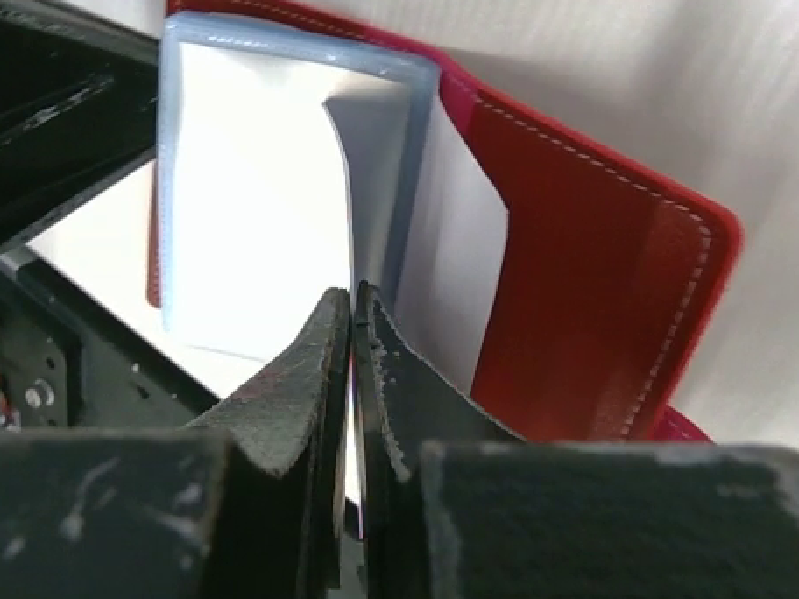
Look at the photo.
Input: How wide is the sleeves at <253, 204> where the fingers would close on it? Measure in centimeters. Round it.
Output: 7 cm.
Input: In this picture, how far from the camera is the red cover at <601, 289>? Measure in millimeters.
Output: 145 mm.
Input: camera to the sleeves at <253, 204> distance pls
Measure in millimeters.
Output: 179 mm.
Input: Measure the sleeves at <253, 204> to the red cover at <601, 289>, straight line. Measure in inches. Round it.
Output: 3 in.
